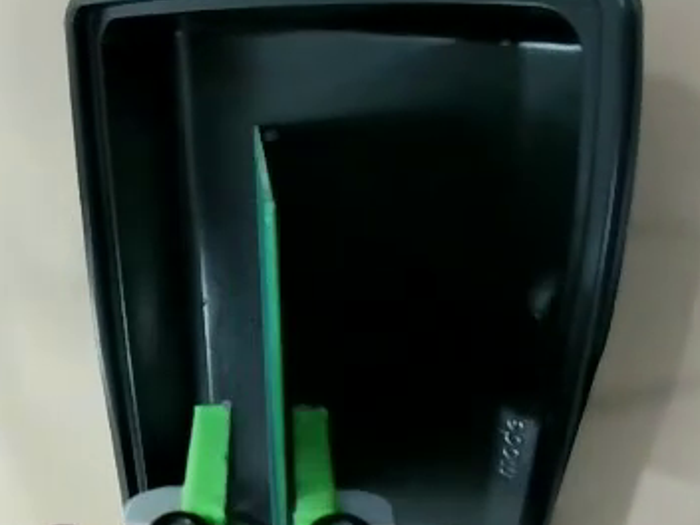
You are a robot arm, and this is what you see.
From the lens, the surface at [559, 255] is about 13.9 cm away.
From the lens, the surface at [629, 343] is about 13.8 cm away.
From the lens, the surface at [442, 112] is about 14.7 cm away.
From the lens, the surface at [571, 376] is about 11.5 cm away.
